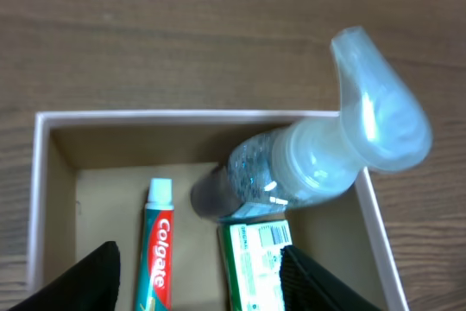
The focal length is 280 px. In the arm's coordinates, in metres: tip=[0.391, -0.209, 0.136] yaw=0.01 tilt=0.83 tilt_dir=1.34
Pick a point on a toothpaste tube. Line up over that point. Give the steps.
Toothpaste tube: at (154, 273)
Spot straight below the gripper: (159, 255)
Error right in the image ≈ -0.002 m
Error up in the image ≈ -0.012 m
Image right, in the arm's axes = (cos(yaw), sin(yaw)) = (cos(0.01), sin(0.01)) = (1.000, 0.010)
Image up, in the arm's axes = (-sin(yaw), cos(yaw)) = (-0.010, 1.000)
Move = error right * image right + error up * image up = -0.002 * (1.000, 0.010) + (-0.012) * (-0.010, 1.000) = (-0.002, -0.012) m
Target = tip + move = (0.391, -0.209) + (-0.002, -0.012) = (0.389, -0.221) m
Distance to move = sqrt((-0.002)^2 + (-0.012)^2) = 0.012 m
Lined up already (within 0.02 m)? 0.012 < 0.02, so yes
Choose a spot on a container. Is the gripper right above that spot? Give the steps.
Container: at (103, 150)
Spot straight below the gripper: (159, 255)
Error right in the image ≈ -0.045 m
Error up in the image ≈ 0.067 m
Image right, in the arm's axes = (cos(yaw), sin(yaw)) = (cos(0.01), sin(0.01)) = (1.000, 0.010)
Image up, in the arm's axes = (-sin(yaw), cos(yaw)) = (-0.010, 1.000)
Move = error right * image right + error up * image up = -0.045 * (1.000, 0.010) + 0.067 * (-0.010, 1.000) = (-0.046, 0.067) m
Target = tip + move = (0.391, -0.209) + (-0.046, 0.067) = (0.345, -0.142) m
Distance to move = sqrt((-0.046)^2 + 0.067^2) = 0.081 m
Lined up (within 0.02 m)? 0.081 >= 0.02, so no
